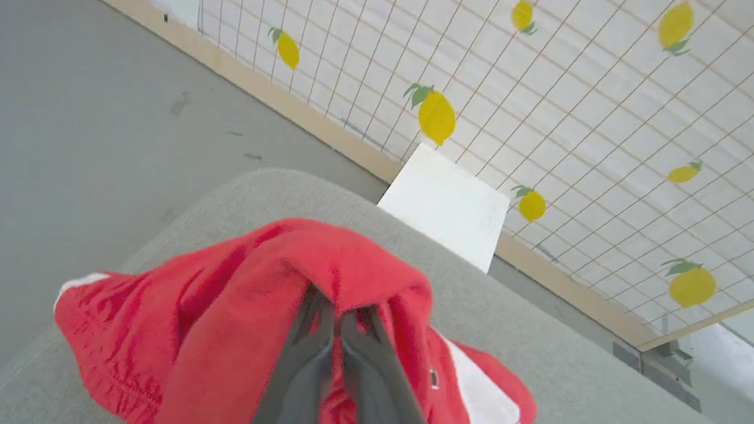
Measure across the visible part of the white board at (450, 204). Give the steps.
Real span ≈ 21.5 cm
Edge pixels: (399, 173), (499, 235)
Span in pixels = √((499 − 399)² + (235 − 173)²) = 118 px
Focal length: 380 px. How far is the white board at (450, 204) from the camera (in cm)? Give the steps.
Depth = focal length × real span / span in pixels = 380 × 21.5 / 118 = 69.2 cm
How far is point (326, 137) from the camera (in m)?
0.87
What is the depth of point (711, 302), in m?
0.67
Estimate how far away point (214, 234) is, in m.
0.28
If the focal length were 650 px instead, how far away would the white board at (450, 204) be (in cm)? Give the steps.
Depth = focal length × real span / span in pixels = 650 × 21.5 / 118 = 118.4 cm
